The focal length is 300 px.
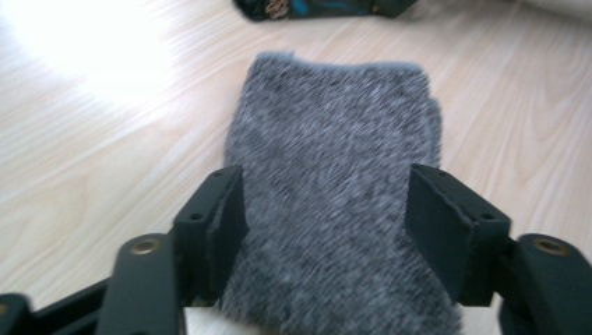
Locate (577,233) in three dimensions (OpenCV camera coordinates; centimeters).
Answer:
(14.5, 3.4, 15.5)

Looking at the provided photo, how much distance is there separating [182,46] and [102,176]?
0.115 m

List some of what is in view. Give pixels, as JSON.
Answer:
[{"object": "cloth", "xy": [335, 189]}]

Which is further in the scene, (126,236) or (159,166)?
(159,166)

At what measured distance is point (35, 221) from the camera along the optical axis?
5.55 inches

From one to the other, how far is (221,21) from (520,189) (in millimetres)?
238

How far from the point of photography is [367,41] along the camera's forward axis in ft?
0.781

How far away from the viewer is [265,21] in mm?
245

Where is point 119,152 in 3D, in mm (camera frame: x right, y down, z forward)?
(-97, -8, 165)

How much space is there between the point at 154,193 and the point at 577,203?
22.7 cm

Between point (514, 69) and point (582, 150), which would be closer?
point (582, 150)

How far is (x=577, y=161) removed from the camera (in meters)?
0.182

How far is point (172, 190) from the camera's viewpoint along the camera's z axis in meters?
0.155

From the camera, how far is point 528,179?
17.2 cm

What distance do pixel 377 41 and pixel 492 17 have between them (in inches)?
4.81

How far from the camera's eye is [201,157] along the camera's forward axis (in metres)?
0.167

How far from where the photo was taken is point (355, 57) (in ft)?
0.738

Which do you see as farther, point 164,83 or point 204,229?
point 164,83
